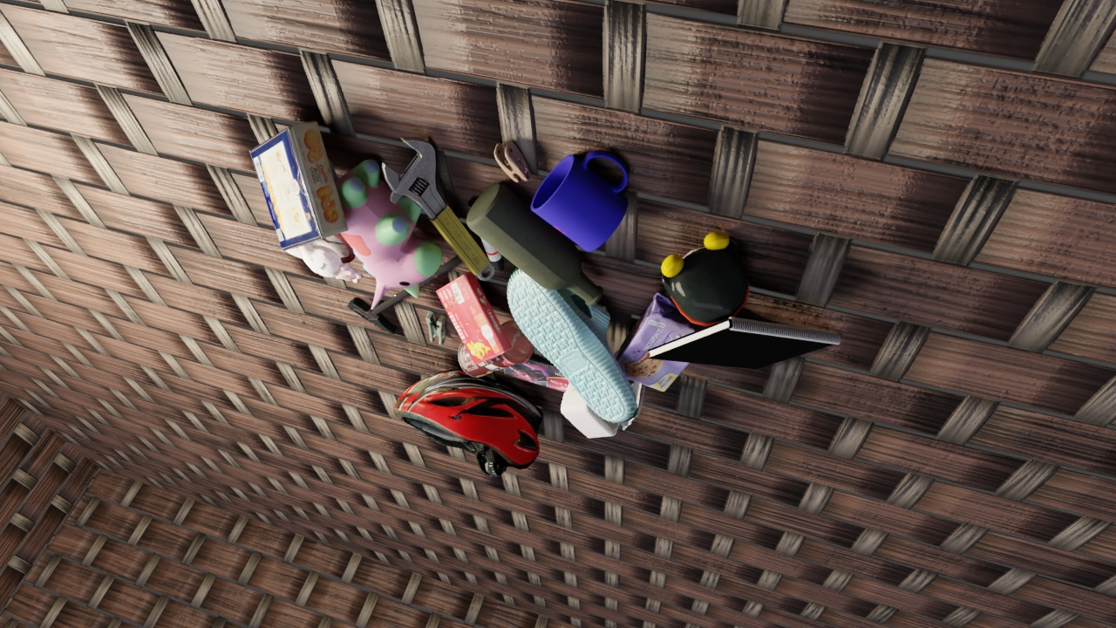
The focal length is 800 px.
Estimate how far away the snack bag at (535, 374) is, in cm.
136.9
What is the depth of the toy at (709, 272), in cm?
98.3
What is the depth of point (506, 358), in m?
1.27
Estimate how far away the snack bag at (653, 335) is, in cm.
113.7
